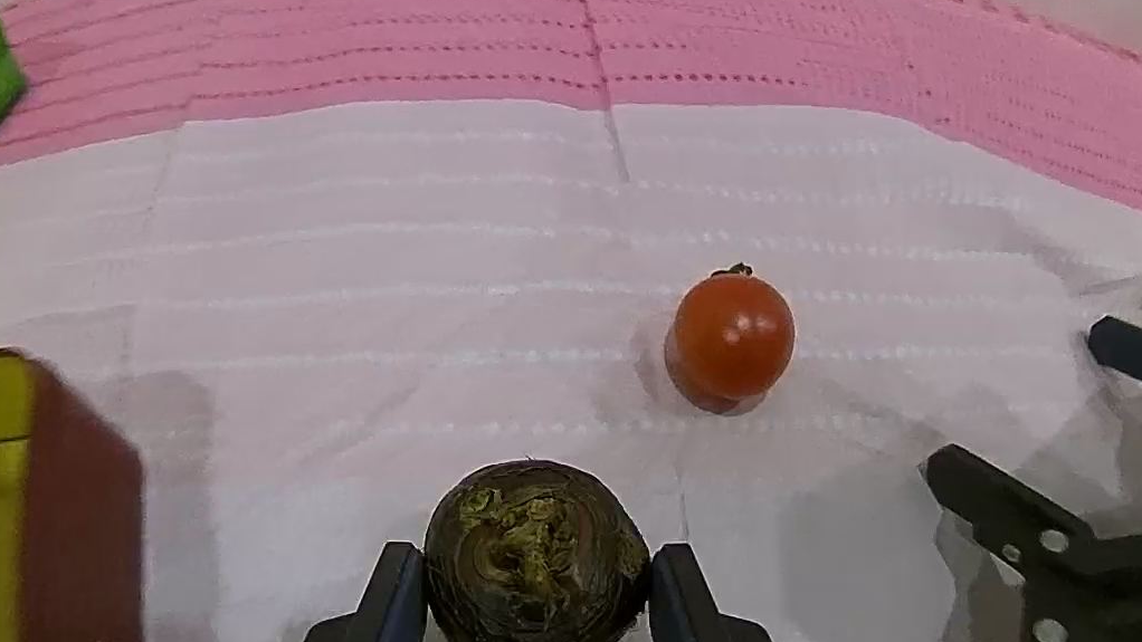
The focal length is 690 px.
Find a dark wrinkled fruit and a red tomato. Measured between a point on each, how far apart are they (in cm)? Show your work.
Dark wrinkled fruit: pixel (533, 552), depth ≈ 10.8 cm
Red tomato: pixel (732, 329), depth ≈ 16.2 cm
Difference in the image plane ≈ 6.2 cm
Depth difference = 16.2 − 10.8 = 5.4 cm
Distance = √(difference in the image plane² + depth difference²) = √(6.2² + 5.4²) = 8.2 cm
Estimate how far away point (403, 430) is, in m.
0.17
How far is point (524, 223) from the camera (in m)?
0.20
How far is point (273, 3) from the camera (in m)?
0.26
